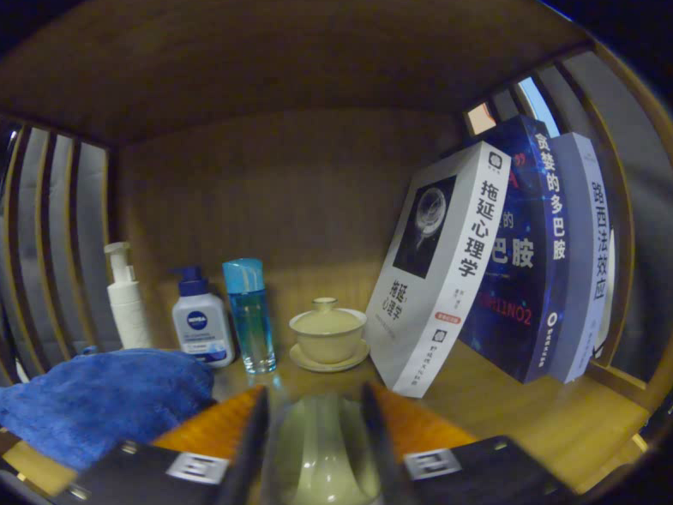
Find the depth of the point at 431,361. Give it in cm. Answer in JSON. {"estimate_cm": 19.9}
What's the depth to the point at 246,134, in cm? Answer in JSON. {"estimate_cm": 33.8}
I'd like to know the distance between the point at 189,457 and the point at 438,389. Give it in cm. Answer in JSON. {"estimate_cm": 21.5}
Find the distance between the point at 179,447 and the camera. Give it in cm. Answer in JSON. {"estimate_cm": 6.0}
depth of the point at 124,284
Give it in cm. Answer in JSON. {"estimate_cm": 25.2}
